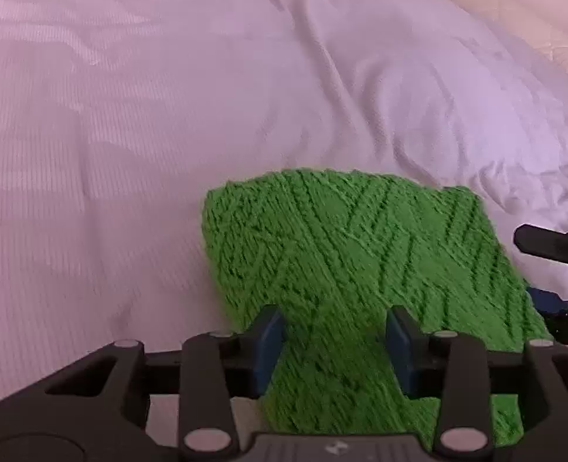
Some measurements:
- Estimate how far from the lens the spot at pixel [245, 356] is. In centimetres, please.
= 10.3
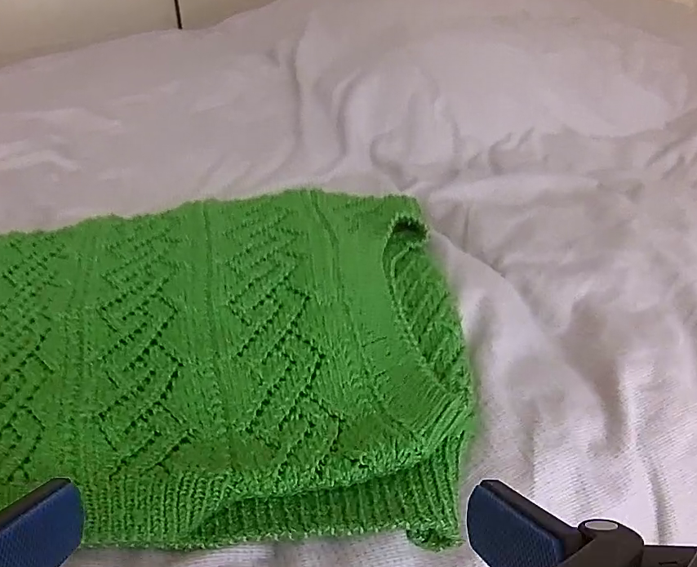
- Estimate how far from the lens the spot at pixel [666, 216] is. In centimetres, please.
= 42.7
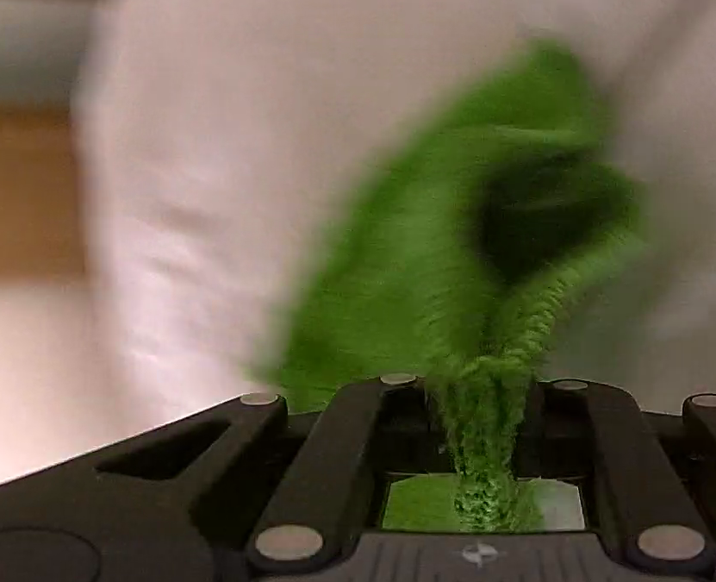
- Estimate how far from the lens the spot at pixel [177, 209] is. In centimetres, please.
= 75.1
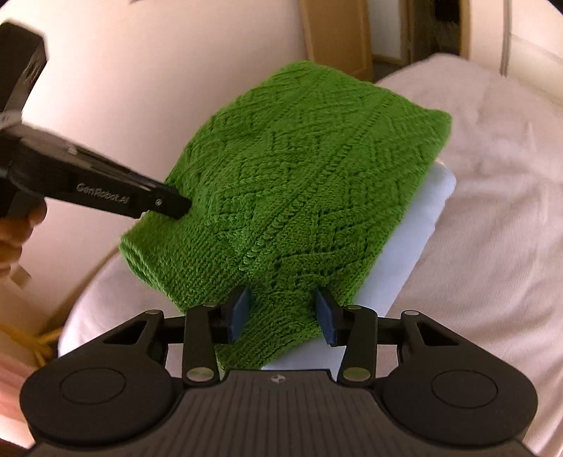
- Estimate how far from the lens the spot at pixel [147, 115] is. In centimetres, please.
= 89.1
